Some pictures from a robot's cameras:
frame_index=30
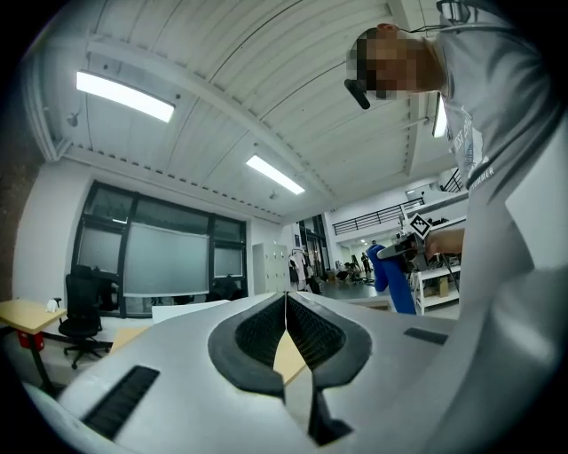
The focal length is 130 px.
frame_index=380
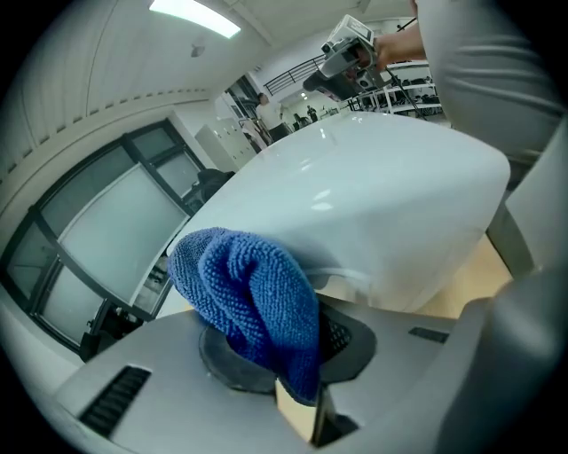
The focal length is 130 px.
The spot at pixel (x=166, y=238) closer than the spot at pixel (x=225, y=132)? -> yep
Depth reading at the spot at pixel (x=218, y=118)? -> 197 cm
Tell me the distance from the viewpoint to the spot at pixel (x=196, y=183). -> 224 cm
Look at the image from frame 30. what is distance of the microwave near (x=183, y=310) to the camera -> 50 cm
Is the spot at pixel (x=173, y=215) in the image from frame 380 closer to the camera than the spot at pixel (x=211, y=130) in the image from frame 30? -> nope
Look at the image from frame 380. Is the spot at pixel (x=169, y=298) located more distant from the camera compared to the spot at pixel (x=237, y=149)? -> nope
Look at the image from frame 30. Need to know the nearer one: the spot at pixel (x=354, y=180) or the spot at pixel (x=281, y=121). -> the spot at pixel (x=281, y=121)
